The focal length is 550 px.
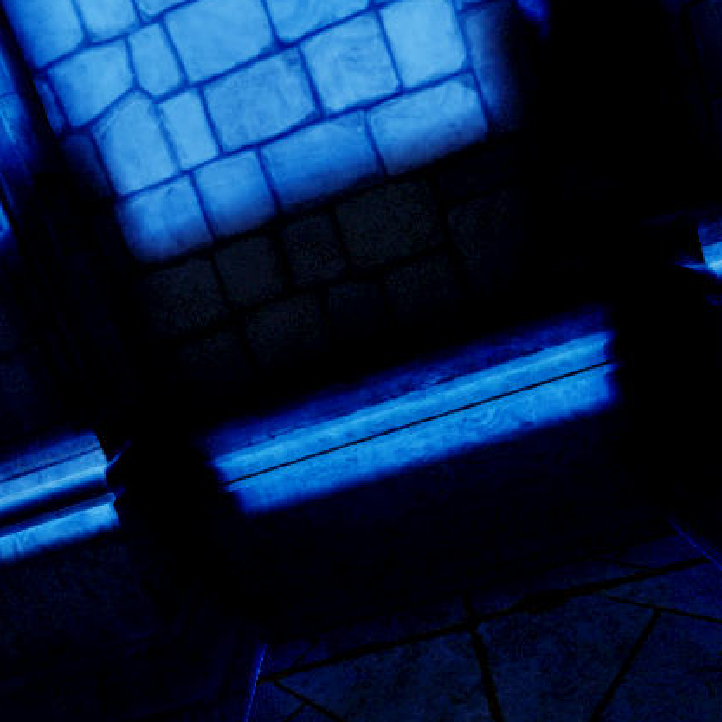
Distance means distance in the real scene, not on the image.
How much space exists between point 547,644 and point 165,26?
9.32 ft

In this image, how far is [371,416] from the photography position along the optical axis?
229 centimetres

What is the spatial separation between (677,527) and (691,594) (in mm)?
324

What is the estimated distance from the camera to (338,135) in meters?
2.39

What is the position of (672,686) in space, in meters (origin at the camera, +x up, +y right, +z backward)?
(-0.92, 0.88, -1.65)

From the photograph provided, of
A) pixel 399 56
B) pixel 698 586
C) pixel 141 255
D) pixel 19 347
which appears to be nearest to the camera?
pixel 698 586

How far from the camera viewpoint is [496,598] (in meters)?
2.25

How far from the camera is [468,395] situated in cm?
232

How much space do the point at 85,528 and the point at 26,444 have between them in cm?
41

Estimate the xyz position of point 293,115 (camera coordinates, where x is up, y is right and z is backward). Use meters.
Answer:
(1.07, -0.30, -2.38)

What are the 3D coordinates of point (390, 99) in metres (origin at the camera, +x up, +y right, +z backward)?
(1.12, 0.12, -2.37)

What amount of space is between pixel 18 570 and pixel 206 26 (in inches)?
93.6

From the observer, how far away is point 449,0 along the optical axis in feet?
7.54

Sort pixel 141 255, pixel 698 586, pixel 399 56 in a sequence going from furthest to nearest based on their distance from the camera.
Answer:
pixel 141 255 → pixel 399 56 → pixel 698 586

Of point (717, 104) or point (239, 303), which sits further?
point (239, 303)

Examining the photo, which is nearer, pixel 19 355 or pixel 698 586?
pixel 698 586

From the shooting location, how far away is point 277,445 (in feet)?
7.56

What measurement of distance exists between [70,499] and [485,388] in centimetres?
168

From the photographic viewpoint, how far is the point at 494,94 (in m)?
2.37

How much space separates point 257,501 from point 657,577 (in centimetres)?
160

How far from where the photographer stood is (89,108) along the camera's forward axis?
2.37 metres

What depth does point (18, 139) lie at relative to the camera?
7.19ft
